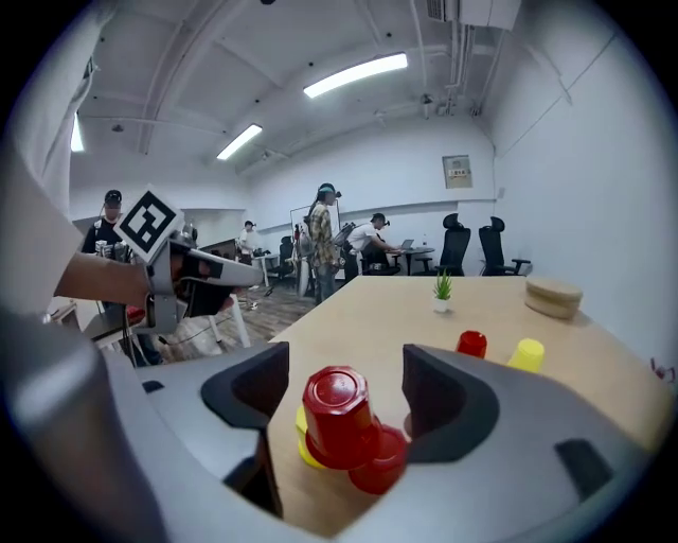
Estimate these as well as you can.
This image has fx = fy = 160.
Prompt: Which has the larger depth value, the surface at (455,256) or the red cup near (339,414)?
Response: surface at (455,256)

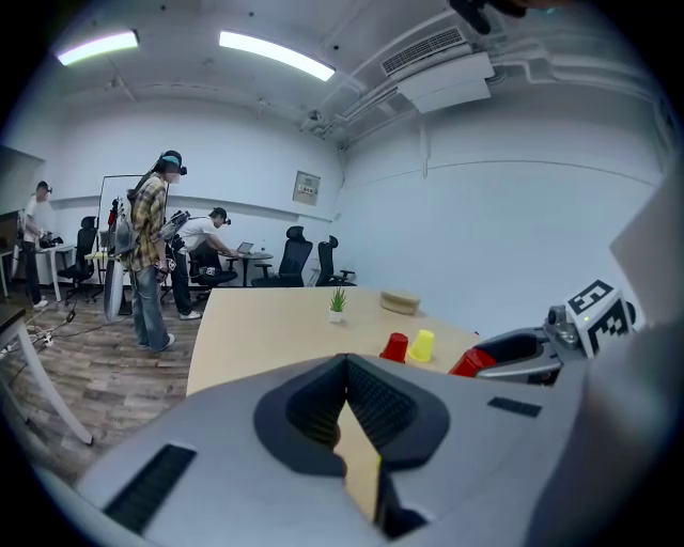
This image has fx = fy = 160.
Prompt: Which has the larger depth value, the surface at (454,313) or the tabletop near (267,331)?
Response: surface at (454,313)

